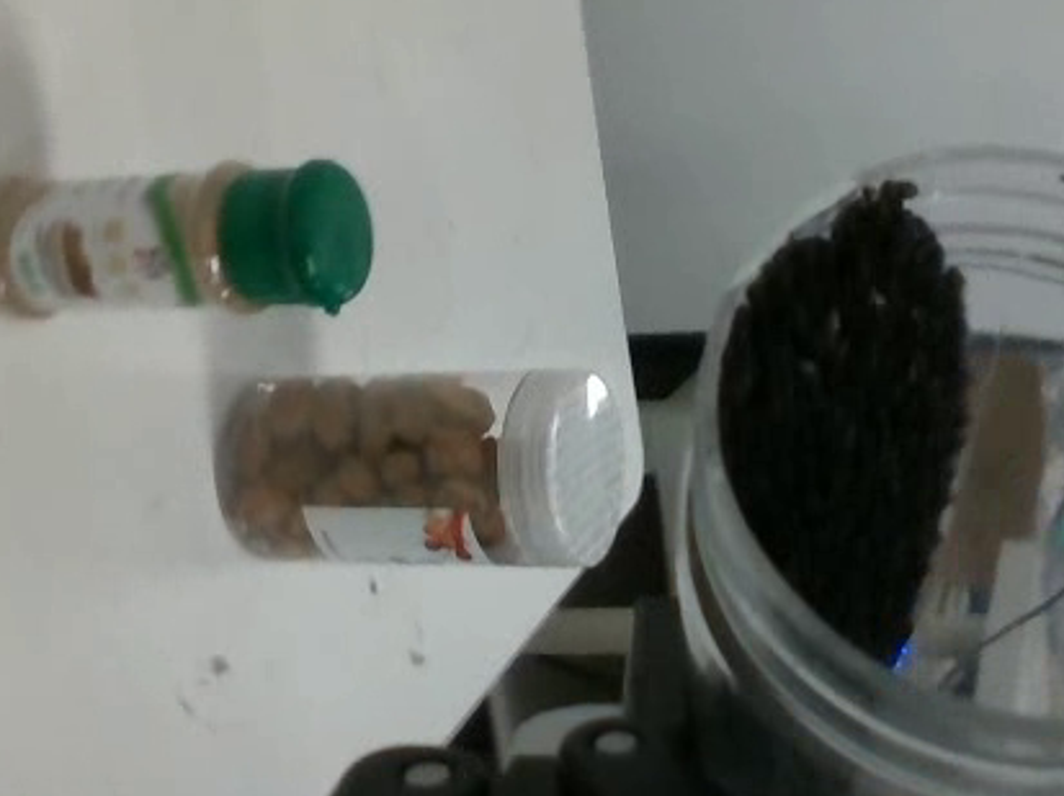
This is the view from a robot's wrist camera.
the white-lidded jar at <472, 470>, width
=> roughly 6.1 centimetres
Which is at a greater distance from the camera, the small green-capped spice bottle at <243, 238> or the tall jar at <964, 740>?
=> The small green-capped spice bottle is farther.
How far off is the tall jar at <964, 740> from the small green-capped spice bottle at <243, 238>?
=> About 28.4 centimetres.
